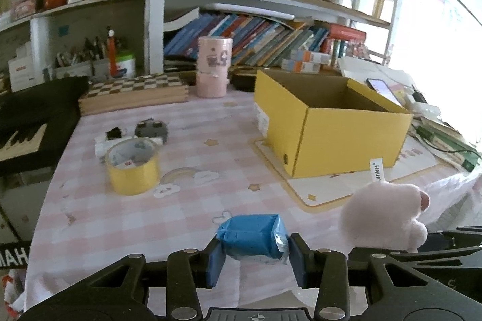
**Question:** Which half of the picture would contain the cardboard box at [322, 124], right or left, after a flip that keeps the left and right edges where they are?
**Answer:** right

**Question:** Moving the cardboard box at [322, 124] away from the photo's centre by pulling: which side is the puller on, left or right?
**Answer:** right

